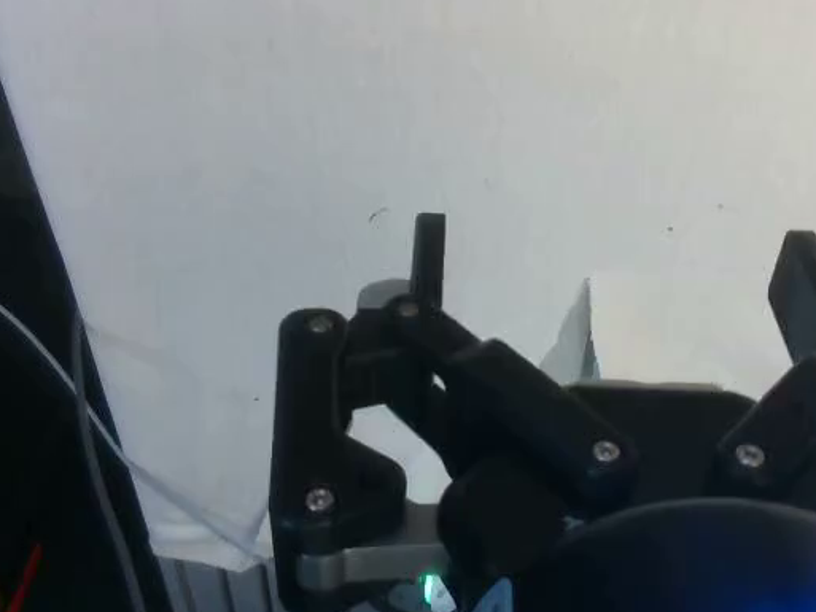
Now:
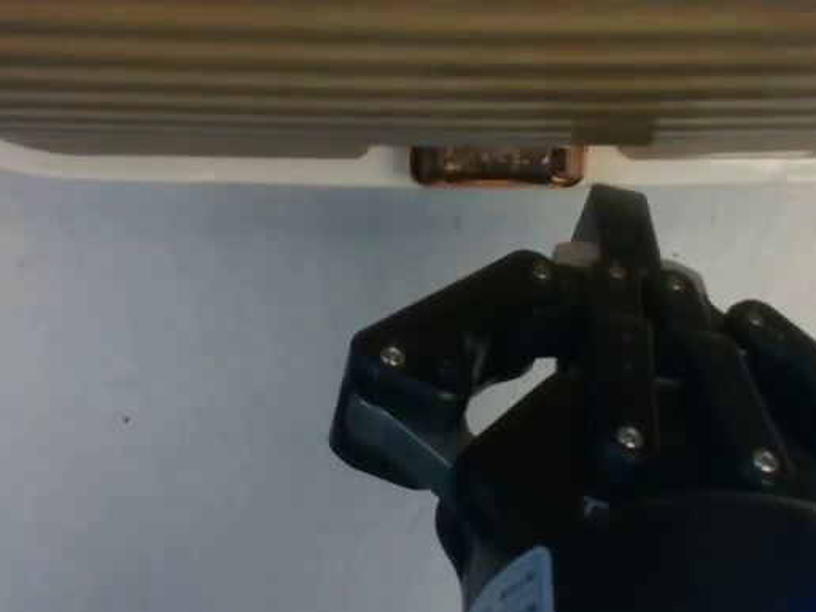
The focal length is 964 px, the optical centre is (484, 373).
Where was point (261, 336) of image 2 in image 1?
out of view
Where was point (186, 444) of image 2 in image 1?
out of view
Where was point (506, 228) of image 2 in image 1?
out of view
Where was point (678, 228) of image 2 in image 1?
out of view
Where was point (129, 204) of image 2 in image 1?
out of view
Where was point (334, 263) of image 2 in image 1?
out of view
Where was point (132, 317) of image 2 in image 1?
out of view
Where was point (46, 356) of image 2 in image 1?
out of view
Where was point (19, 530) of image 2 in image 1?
out of view
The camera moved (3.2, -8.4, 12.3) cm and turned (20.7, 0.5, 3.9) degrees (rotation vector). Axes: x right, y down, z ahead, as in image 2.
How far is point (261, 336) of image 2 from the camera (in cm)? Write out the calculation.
Match in image 1: out of view, so can't triangulate
Depth by eye ≈ 42.3 cm
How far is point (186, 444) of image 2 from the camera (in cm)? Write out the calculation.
Match in image 1: out of view, so can't triangulate
Depth by eye ≈ 44.5 cm
